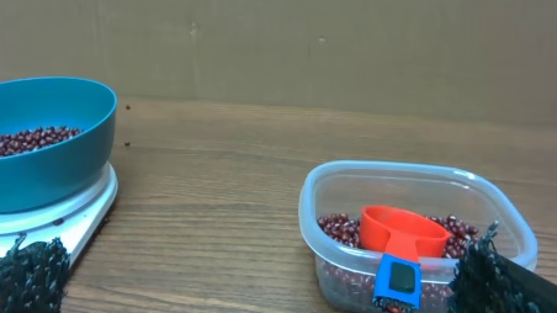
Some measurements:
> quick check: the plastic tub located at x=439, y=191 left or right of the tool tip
Right.
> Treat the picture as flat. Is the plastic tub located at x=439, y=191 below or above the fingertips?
Above.
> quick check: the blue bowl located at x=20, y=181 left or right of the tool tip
Left.
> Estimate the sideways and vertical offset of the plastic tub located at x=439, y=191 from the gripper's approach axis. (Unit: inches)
Right 5.8 in; down 5.0 in.
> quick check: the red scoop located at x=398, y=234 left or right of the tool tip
Right.
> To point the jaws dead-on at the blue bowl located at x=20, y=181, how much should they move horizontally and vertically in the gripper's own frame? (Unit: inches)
Left 7.3 in; down 3.8 in.
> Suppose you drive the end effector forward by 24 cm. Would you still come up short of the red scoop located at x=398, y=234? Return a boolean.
False
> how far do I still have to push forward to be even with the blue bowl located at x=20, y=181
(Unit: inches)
7.0 in.
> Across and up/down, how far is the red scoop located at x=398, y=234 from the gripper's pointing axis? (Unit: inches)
Right 3.4 in; down 4.2 in.
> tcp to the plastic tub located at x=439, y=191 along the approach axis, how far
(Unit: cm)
21.3 cm.
